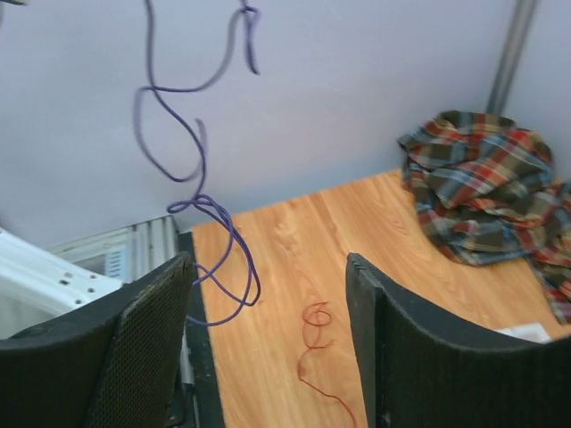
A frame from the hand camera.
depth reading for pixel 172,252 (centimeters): 71.7
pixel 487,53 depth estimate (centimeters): 74.6
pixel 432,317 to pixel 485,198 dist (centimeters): 66.5
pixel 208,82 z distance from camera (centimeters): 63.2
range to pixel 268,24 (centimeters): 60.0
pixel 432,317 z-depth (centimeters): 8.4
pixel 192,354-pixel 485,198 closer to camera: pixel 192,354
